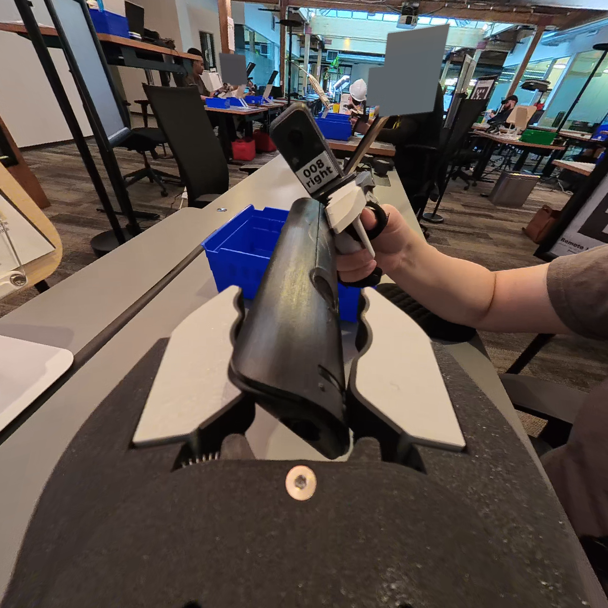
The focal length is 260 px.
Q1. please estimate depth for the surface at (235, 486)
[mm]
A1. Maybe 49 mm.

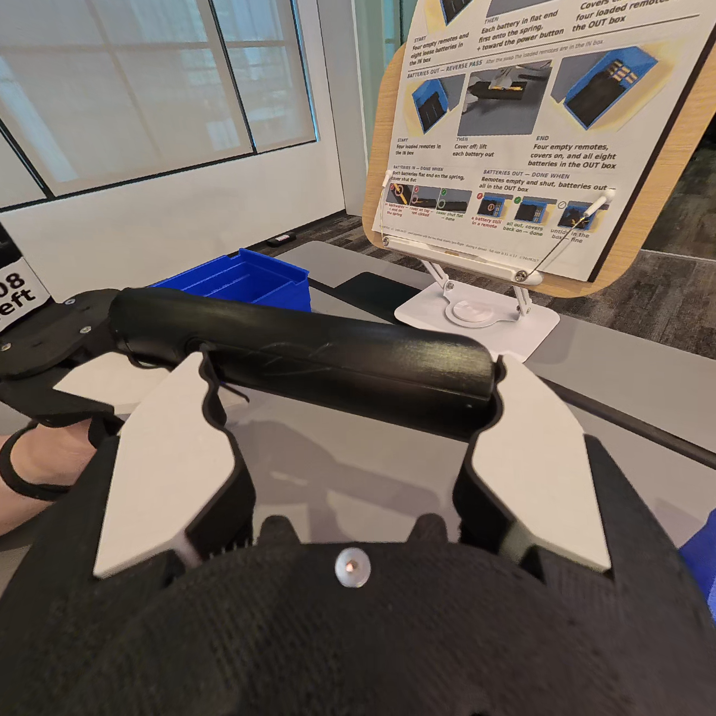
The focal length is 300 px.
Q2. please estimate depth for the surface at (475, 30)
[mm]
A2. Maybe 308 mm.

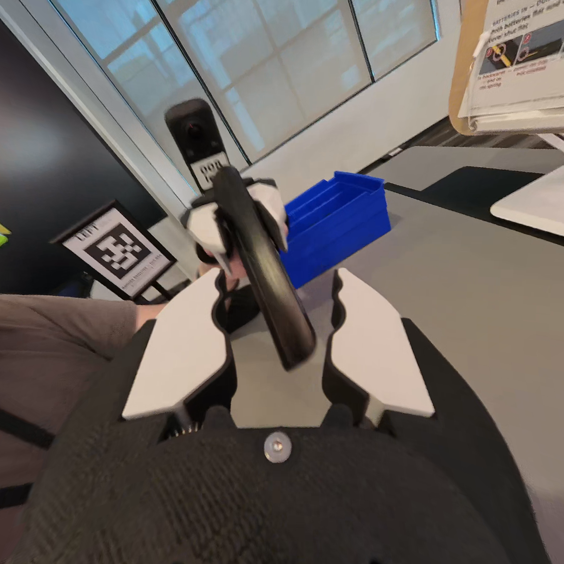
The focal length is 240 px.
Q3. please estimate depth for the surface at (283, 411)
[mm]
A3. Maybe 300 mm.

